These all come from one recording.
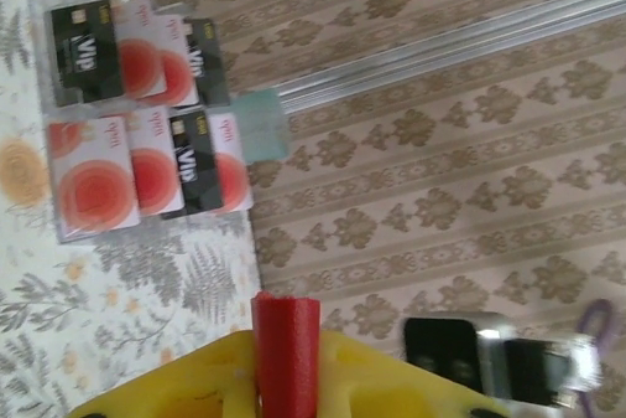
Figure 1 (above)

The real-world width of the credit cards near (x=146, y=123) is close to 3.2cm.
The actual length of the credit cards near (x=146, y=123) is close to 8.7cm.
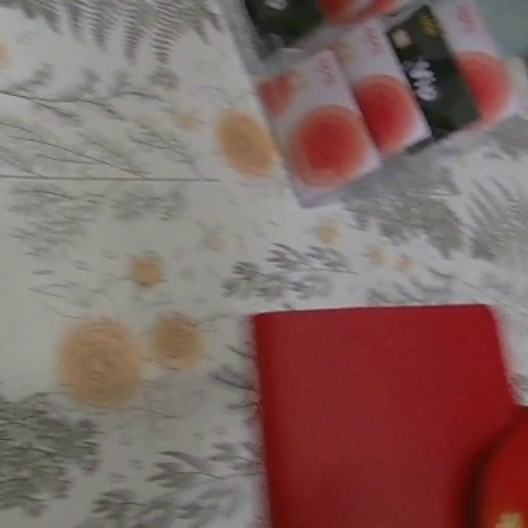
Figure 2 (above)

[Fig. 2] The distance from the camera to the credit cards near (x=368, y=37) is 40.6cm.
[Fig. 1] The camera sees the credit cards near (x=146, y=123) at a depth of 38.6cm.
